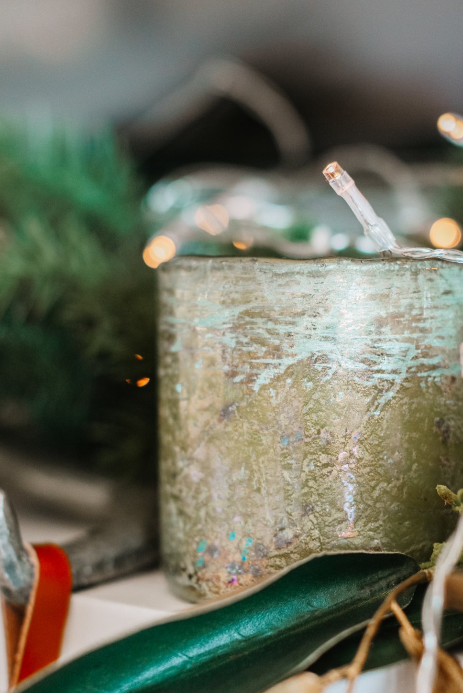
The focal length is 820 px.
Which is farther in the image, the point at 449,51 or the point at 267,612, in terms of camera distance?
the point at 449,51

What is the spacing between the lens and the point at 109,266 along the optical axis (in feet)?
1.57

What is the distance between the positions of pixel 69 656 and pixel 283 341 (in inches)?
6.1

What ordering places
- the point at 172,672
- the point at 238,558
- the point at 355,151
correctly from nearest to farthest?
1. the point at 172,672
2. the point at 238,558
3. the point at 355,151

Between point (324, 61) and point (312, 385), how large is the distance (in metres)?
0.40

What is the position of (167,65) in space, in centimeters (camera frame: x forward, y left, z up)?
(66, 5, 21)

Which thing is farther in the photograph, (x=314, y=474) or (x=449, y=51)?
(x=449, y=51)

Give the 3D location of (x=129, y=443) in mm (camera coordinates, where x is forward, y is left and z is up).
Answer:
(462, 57, -55)

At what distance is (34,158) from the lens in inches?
23.2

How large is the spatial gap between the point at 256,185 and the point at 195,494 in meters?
0.36

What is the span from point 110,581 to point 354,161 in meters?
0.37

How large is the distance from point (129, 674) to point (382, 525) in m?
0.09

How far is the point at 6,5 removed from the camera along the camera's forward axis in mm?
702

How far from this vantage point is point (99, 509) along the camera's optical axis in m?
0.46

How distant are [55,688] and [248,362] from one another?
0.38 feet

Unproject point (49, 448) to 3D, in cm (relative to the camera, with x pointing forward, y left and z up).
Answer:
(54, 12, -7)

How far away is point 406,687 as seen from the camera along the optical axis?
24 centimetres

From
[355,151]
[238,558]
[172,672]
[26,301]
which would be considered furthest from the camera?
[355,151]

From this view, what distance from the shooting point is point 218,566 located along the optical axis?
0.92 feet

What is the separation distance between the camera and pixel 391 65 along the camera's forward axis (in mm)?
566

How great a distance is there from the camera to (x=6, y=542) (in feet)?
0.97

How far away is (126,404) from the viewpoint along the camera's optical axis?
49cm

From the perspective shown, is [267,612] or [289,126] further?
[289,126]
